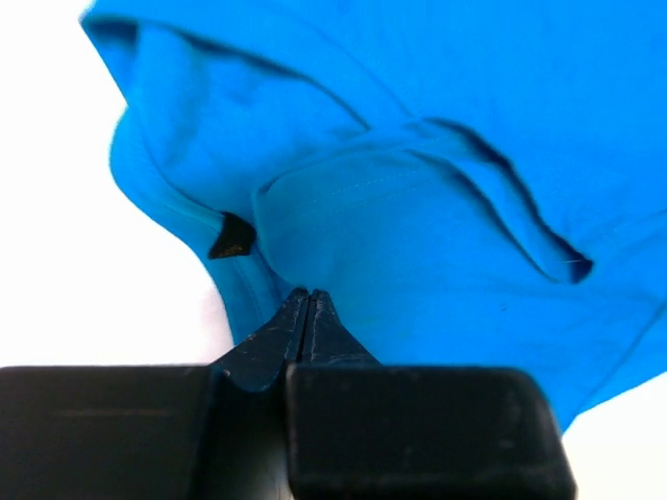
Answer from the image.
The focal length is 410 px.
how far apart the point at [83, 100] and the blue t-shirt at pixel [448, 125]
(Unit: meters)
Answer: Estimated: 0.133 meters.
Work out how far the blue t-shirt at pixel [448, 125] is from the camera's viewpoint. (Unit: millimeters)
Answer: 154 millimeters or so.
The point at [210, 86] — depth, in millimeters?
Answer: Roughly 143 millimeters.
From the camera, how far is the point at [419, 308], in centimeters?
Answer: 17.6 centimeters.
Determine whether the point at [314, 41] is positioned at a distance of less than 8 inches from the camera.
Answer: Yes.
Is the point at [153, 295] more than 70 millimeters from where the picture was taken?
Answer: Yes.
